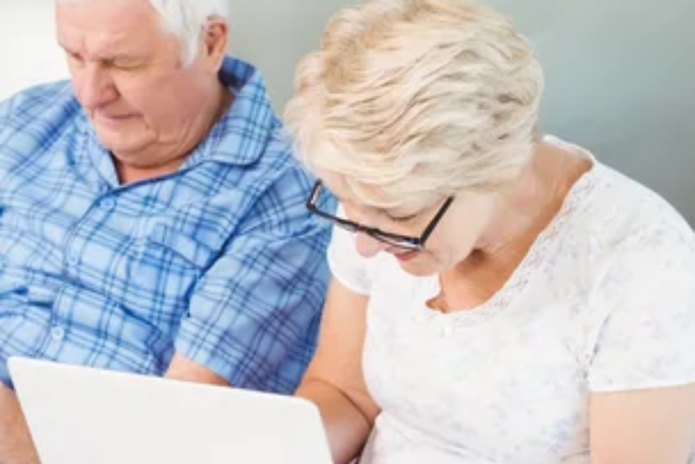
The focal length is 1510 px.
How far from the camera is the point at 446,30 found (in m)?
1.21

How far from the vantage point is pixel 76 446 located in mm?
1222

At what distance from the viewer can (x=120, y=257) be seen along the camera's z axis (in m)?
1.71

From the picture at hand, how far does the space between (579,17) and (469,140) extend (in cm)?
90

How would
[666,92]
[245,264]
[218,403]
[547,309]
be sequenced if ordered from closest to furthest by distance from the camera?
[218,403], [547,309], [245,264], [666,92]

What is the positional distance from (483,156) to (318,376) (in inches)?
16.7

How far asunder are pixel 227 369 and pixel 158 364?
0.11 m

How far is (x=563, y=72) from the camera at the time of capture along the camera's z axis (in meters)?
2.10

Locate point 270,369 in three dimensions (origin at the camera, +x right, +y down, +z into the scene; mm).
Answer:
(-86, 154, 1695)

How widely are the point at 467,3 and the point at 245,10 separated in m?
1.13

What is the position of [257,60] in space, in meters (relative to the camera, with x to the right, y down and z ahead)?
(-0.14, -0.27, 2.35)

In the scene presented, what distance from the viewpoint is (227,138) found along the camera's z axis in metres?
1.71

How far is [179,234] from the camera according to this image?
5.58 ft

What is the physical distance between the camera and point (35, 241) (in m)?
1.78

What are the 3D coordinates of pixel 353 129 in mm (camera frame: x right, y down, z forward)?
(4, -82, 1209)

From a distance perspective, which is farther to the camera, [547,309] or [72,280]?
[72,280]

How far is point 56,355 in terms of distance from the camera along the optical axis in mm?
1726

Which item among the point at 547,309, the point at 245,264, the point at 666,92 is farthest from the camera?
the point at 666,92

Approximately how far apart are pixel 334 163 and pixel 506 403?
291 mm

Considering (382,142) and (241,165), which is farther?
(241,165)

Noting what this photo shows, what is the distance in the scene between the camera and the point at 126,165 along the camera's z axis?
178cm

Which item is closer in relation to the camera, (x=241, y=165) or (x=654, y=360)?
(x=654, y=360)

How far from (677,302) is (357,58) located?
0.34 m
